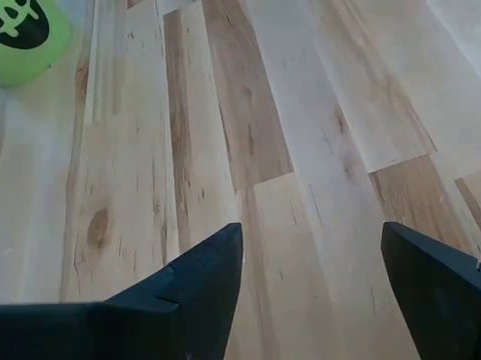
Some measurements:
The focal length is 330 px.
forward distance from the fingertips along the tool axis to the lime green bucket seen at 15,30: 0.241 m
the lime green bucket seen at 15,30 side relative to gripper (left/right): Left
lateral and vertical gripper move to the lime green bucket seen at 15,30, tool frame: Left by 0.271 m, up by 0.083 m
